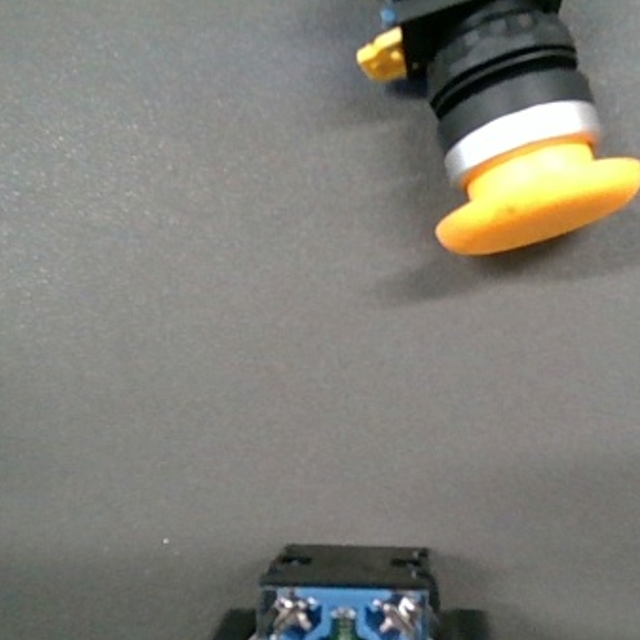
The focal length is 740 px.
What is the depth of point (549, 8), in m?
0.133
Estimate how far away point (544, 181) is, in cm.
12.8
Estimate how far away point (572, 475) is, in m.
0.159
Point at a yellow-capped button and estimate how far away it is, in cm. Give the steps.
Pixel: (542, 190)
Endpoints: (437, 229), (633, 157)
Size in pixels = √((633 − 437)² + (229 − 157)²) = 209 px
True size ≈ 3.7 cm
Distance = focal length × true size / size in pixels = 740 × 3.7 / 209 = 13.1 cm
